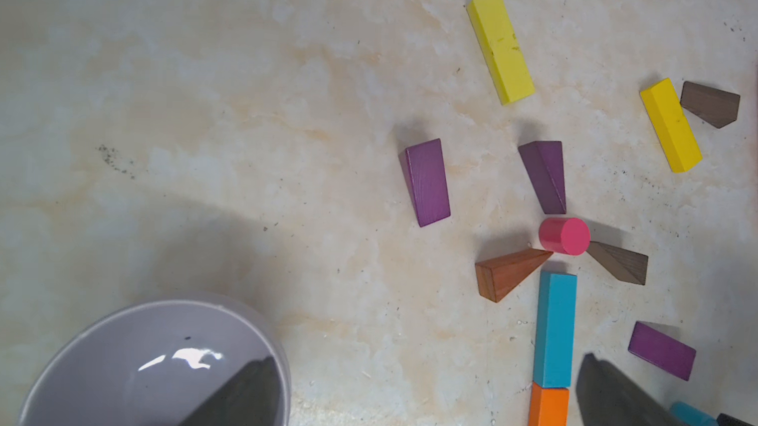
What is the forward (approach-axis) distance from the jaw tips to the orange bar at (549, 399)?
A) 18 cm
B) 11 cm
C) 27 cm
=> B
What is the forward (approach-axis) distance from the jaw tips to the teal bar at (559, 286)?
A) 38 cm
B) 16 cm
C) 25 cm
D) 11 cm
=> B
Horizontal and vertical move so the jaws point at the orange bar at (549, 399)?
A) 11 cm to the right / 19 cm down
B) 11 cm to the left / 19 cm down
C) 11 cm to the left / 19 cm up
D) 11 cm to the right / 19 cm up
=> A
How should I move, left or right, to get my gripper in line with the teal bar at (559, 286)?
A) left
B) right
=> B
